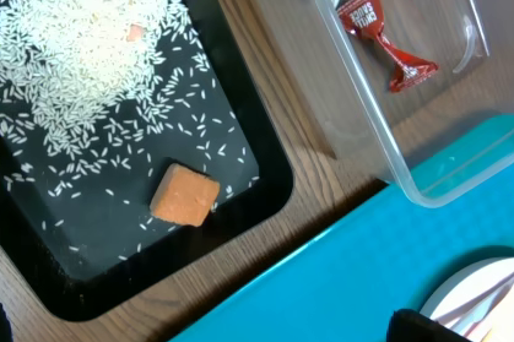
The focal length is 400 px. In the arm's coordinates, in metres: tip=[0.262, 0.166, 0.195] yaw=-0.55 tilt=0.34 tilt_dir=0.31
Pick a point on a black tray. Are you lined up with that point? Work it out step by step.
Black tray: pixel (92, 260)
Where the gripper would land: (134, 174)
Offset right in the picture ~ -0.031 m
Offset up in the picture ~ -0.064 m
Picture right, in the arm's axes = (cos(yaw), sin(yaw)) = (cos(-0.55), sin(-0.55)) = (0.853, -0.523)
Picture up, in the arm's axes = (-sin(yaw), cos(yaw)) = (0.523, 0.853)
Move = offset right * picture right + offset up * picture up = -0.031 * (0.853, -0.523) + (-0.064) * (0.523, 0.853) = (-0.060, -0.038) m
Goal = tip + move = (0.262, 0.166) + (-0.060, -0.038) = (0.202, 0.128) m
Length of the move = sqrt((-0.060)**2 + (-0.038)**2) = 0.071 m
Lined up (within 0.02 m)? 0.071 >= 0.02, so no
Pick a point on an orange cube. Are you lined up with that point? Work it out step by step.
Orange cube: pixel (188, 191)
Where the gripper would land: (134, 174)
Offset right in the picture ~ 0.034 m
Offset up in the picture ~ -0.008 m
Picture right, in the arm's axes = (cos(yaw), sin(yaw)) = (cos(-0.55), sin(-0.55)) = (0.853, -0.523)
Picture up, in the arm's axes = (-sin(yaw), cos(yaw)) = (0.523, 0.853)
Move = offset right * picture right + offset up * picture up = 0.034 * (0.853, -0.523) + (-0.008) * (0.523, 0.853) = (0.025, -0.025) m
Goal = tip + move = (0.262, 0.166) + (0.025, -0.025) = (0.287, 0.141) m
Length of the move = sqrt(0.025**2 + (-0.025)**2) = 0.035 m
Lined up (within 0.02 m)? 0.035 >= 0.02, so no
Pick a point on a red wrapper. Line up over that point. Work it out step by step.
Red wrapper: pixel (362, 10)
Where the gripper would land: (134, 174)
Offset right in the picture ~ 0.159 m
Offset up in the picture ~ 0.117 m
Picture right, in the arm's axes = (cos(yaw), sin(yaw)) = (cos(-0.55), sin(-0.55)) = (0.853, -0.523)
Picture up, in the arm's axes = (-sin(yaw), cos(yaw)) = (0.523, 0.853)
Move = offset right * picture right + offset up * picture up = 0.159 * (0.853, -0.523) + 0.117 * (0.523, 0.853) = (0.197, 0.017) m
Goal = tip + move = (0.262, 0.166) + (0.197, 0.017) = (0.459, 0.183) m
Length of the move = sqrt(0.197**2 + 0.017**2) = 0.198 m
Lined up already (within 0.02 m)? 0.198 >= 0.02, so no
